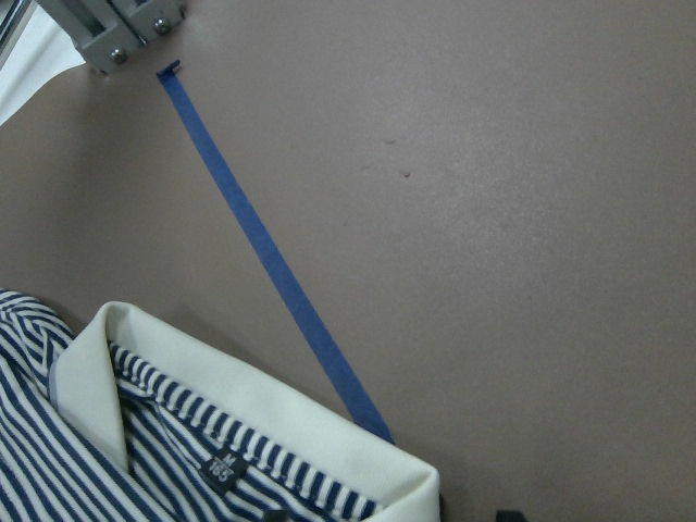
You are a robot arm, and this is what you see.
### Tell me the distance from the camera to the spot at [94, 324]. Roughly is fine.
around 22 centimeters

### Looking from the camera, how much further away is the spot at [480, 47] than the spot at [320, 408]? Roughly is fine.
around 6 centimeters

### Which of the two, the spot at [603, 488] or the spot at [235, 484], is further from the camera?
the spot at [235, 484]

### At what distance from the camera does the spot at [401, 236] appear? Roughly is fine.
around 22 centimeters

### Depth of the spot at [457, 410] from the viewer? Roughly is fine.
around 19 centimeters

